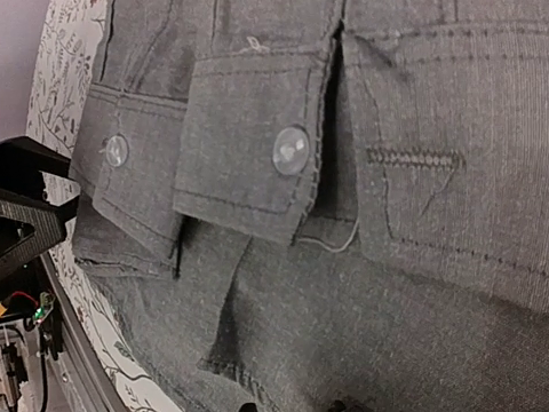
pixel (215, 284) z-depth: 12.4 centimeters
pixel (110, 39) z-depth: 18.5 centimeters
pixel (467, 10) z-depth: 6.5 centimeters
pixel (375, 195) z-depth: 8.2 centimeters
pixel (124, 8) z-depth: 17.7 centimeters
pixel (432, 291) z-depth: 7.5 centimeters
